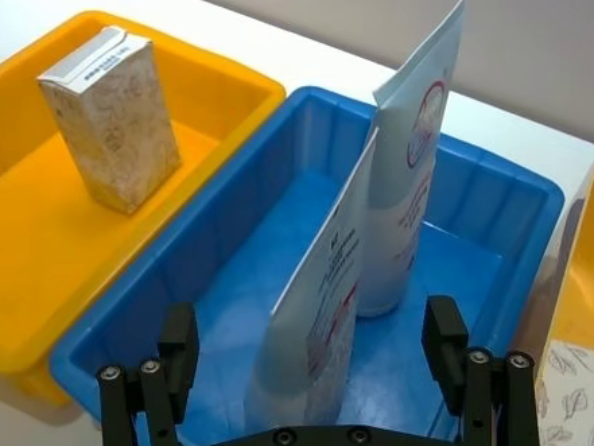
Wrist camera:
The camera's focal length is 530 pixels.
1. Give the depth of the small tan mottled carton at x=112, y=116 relative to the camera. (Unit: mm) Just the number.
306
2. Tell me the distance between the camera and point x=579, y=392. (Unit: mm) Just the number.
266
3. What is the direct line distance between point x=376, y=10 and the small tan mottled carton at x=112, y=116? (Unit: mm) Just the number.
257
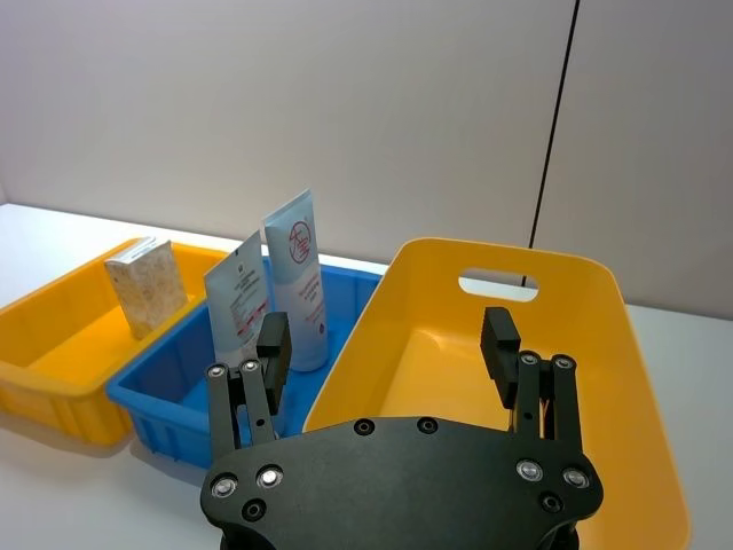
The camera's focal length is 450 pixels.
4. Give the depth of the blue bin at x=172, y=390 relative to the camera. (Unit: mm) Just the number.
410
5. Tell me the distance between the camera and point x=371, y=16. (Unit: mm) Just the number.
495
6. What is the direct line distance between point x=541, y=80 and the blue bin at x=172, y=390? (Unit: mm) Just the number.
483
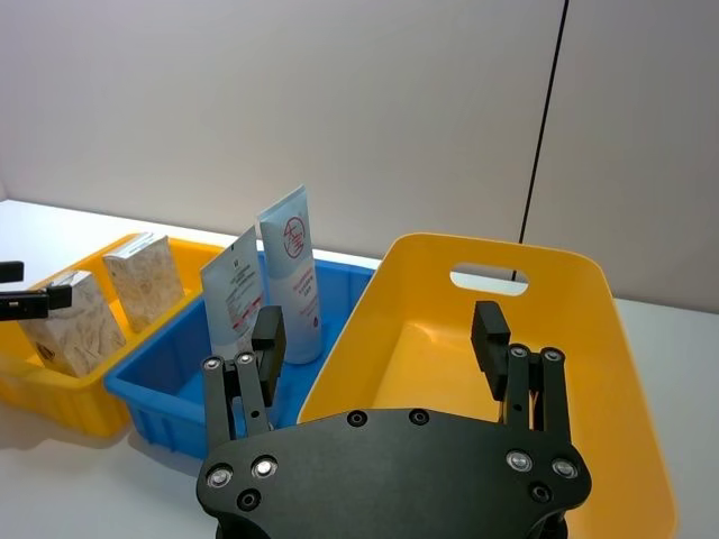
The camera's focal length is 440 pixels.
7. Give the depth of the large yellow bin at x=449, y=376 relative to the camera. (Unit: mm) Just the number.
446
8. Tell me the distance between the camera and point x=626, y=27. (Unit: mm) Just the number.
426
9. What is the direct line distance between point x=80, y=213 and the large yellow bin at x=449, y=376? (Unit: mm) Just the number.
720
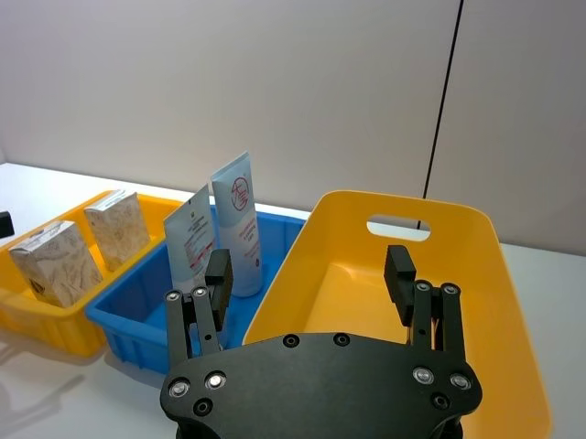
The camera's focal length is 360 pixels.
10. Give the depth of point x=515, y=92 relative to the camera. (Unit: mm) Just the number.
462
11. Tell me the distance between the camera and the tan carton at x=118, y=228. (Unit: mm) Just the number.
467
12. What is the direct line distance between point x=520, y=109 and the tan carton at x=118, y=228? (Unit: mm) Just the number.
550
